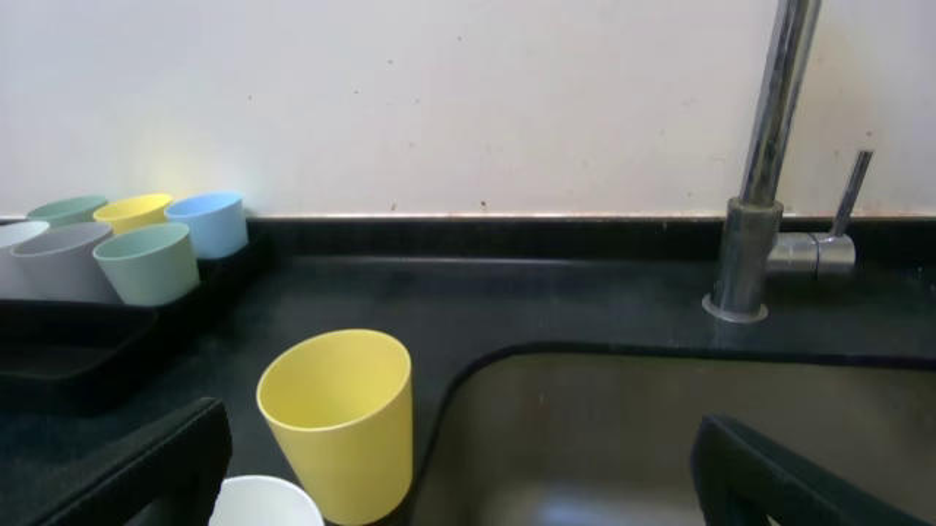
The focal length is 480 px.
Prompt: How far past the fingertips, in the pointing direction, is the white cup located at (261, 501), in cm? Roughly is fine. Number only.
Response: 5

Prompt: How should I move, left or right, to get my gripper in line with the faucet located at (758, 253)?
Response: right

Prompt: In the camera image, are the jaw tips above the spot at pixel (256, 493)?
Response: yes

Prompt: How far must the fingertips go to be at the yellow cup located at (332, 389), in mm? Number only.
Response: 191

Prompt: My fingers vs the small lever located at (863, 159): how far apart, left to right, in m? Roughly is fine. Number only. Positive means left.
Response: -0.26

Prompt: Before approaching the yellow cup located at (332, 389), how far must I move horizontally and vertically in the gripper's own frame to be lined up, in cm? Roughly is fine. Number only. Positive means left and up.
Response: [+8, -12]

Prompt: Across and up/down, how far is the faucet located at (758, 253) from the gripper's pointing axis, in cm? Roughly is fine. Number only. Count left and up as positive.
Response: [-22, -9]

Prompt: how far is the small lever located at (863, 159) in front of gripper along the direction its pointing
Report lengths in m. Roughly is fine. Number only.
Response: 0.25

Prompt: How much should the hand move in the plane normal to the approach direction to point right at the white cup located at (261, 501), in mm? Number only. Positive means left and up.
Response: [+82, -96]

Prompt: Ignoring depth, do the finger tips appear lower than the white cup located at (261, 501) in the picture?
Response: no

